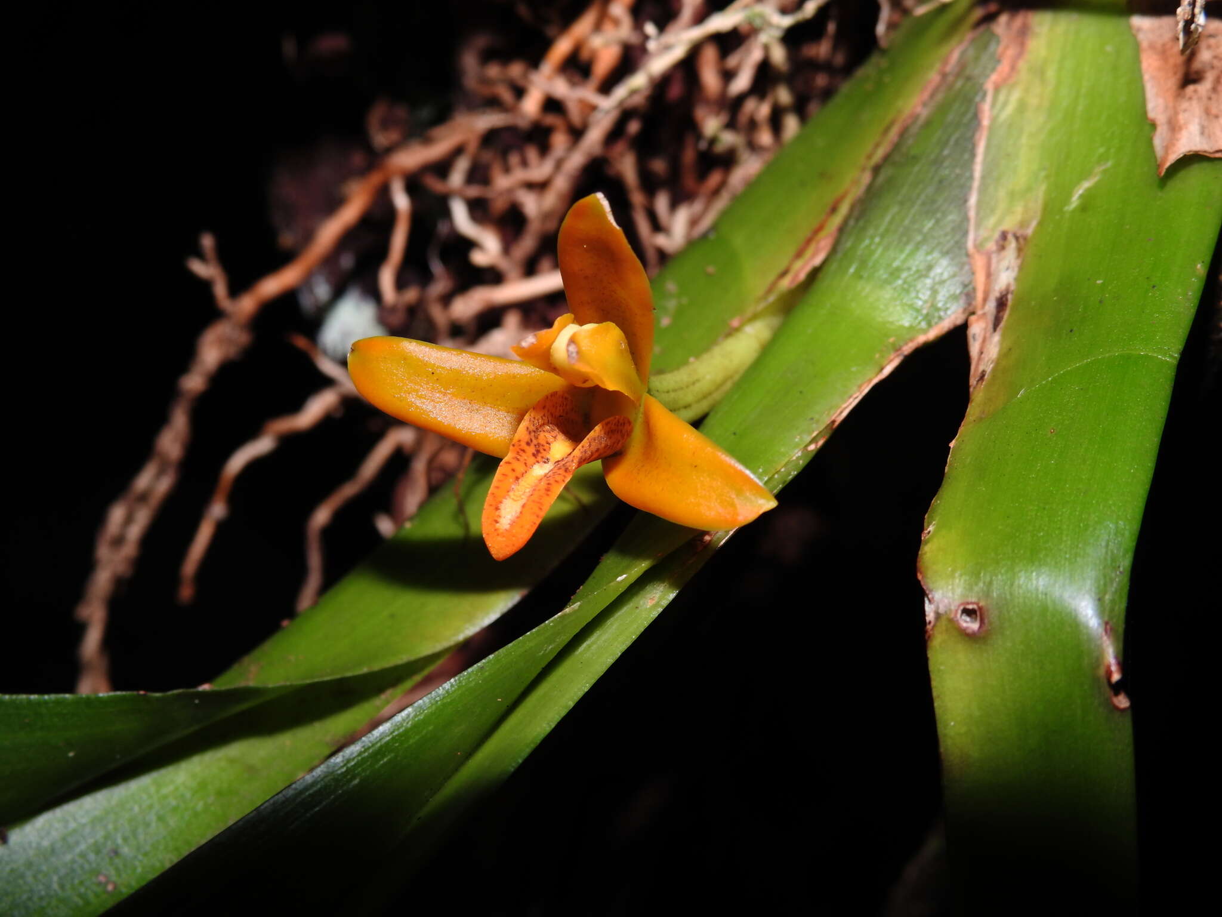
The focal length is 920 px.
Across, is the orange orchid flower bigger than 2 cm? yes
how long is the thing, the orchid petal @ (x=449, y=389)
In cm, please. 2.1 cm
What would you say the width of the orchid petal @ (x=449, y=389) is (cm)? 0.8 cm
